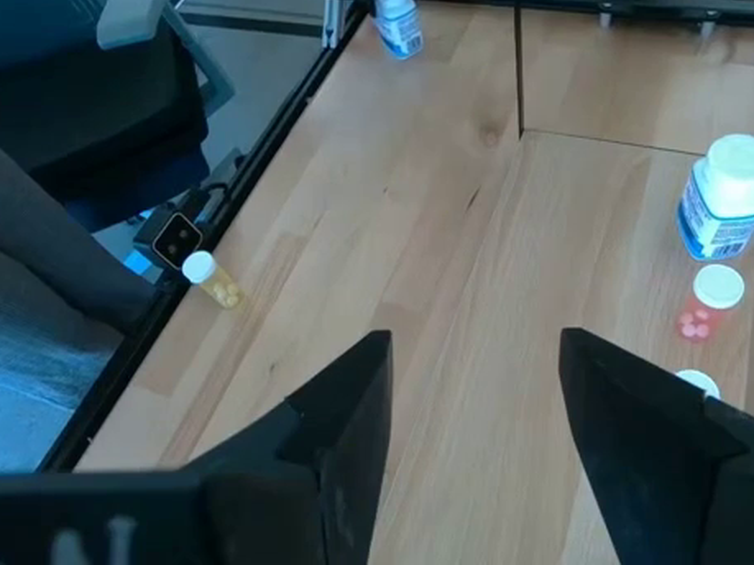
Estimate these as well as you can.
The approach-axis offset between the TCP and the white blue-labelled bottle seen at <721, 209> is 9.2 inches.
The approach-axis offset between the TCP and the small pink bottle seen at <718, 288> is 7.5 inches.
Measured against the claw, the small pink bottle seen at <718, 288> lies right.
Measured sideways from the fingers, the position of the white blue-labelled bottle seen at <721, 209> is 6.9 inches to the right.
